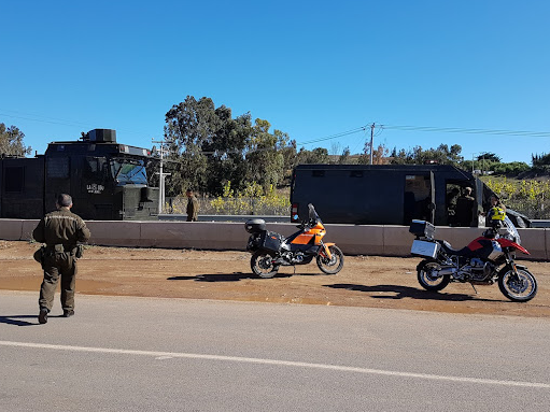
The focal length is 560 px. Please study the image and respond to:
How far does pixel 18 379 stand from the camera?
16.9 ft

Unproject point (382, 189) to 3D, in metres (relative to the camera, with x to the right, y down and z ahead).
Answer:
(2.96, -0.45, 15.38)

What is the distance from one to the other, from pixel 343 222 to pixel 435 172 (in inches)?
111

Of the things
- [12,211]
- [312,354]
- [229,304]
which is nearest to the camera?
[312,354]

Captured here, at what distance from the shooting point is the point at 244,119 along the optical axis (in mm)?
51957

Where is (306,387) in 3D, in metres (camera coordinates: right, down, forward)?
(0.27, 1.60, 4.97)

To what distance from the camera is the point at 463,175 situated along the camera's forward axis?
1510cm

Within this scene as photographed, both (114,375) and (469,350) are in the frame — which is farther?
(469,350)

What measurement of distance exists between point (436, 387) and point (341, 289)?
5.49 m

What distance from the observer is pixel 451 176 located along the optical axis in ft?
49.6

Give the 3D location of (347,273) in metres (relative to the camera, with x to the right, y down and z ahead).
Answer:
(1.57, 1.47, 12.23)

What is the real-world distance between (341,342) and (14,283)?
25.7ft

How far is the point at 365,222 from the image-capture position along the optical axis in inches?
613

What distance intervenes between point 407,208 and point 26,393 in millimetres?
12053

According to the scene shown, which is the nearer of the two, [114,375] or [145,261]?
[114,375]

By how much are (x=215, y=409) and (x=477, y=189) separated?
496 inches

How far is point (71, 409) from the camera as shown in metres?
4.42

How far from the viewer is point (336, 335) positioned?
6.96m

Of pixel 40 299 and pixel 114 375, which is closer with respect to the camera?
pixel 114 375

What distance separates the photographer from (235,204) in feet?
97.2

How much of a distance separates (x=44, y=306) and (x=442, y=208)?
10967 millimetres

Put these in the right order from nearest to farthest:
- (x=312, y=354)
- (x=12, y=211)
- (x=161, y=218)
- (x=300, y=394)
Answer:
(x=300, y=394) < (x=312, y=354) < (x=12, y=211) < (x=161, y=218)

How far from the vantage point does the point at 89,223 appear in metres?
15.8
